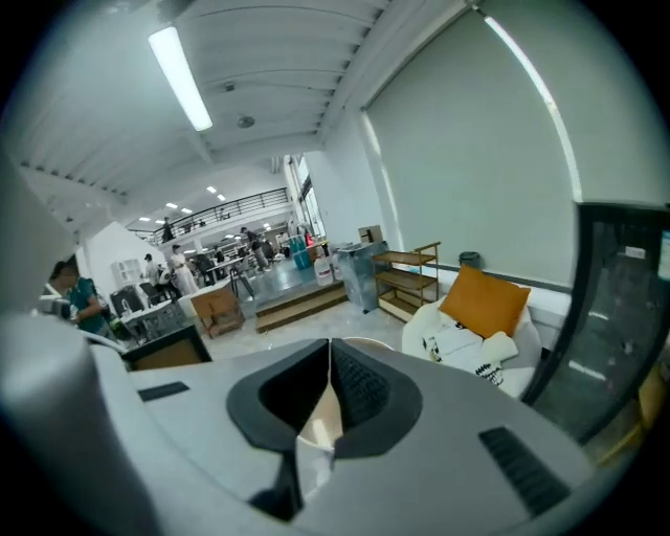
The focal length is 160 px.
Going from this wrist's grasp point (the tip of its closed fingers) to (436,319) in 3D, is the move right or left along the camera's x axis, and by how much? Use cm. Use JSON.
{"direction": "right", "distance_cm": 79.1}

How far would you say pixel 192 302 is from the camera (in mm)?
1867

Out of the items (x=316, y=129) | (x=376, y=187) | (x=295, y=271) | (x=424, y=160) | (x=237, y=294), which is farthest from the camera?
(x=295, y=271)

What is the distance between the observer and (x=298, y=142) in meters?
2.357

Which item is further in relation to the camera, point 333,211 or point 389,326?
point 333,211

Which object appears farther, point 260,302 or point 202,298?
point 260,302

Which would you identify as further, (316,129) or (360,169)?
(316,129)

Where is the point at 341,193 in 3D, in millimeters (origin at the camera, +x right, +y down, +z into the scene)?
(159, -1198, 2588)

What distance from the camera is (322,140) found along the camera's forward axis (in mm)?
2426

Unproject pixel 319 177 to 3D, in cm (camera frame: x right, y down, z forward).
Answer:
(-28.1, -187.7, 322.7)

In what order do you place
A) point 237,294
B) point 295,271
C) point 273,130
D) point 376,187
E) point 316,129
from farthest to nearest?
point 295,271 > point 237,294 > point 316,129 > point 273,130 > point 376,187

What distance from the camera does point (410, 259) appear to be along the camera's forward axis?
4.388ft

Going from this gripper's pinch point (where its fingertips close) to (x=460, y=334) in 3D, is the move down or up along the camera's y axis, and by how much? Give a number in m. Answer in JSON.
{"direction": "down", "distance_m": 0.434}

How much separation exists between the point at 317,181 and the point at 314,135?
1088 mm

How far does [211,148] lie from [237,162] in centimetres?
47.8

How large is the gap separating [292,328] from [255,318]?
96.0 cm

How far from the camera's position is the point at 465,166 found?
3.016 feet

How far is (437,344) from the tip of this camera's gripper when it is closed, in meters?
1.170

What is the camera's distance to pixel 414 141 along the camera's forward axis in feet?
4.054

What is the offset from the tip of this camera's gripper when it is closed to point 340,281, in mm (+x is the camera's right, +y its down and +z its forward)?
(148, 270, 2613)

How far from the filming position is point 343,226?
9.687ft

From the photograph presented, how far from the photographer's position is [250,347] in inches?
68.26

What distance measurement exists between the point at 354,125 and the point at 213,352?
140.91 inches

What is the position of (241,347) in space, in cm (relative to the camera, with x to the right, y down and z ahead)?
(-119.7, 111.1, 175.8)

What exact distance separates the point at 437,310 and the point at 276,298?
2.365m

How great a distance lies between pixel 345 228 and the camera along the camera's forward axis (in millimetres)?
2900

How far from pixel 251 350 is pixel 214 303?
0.962m
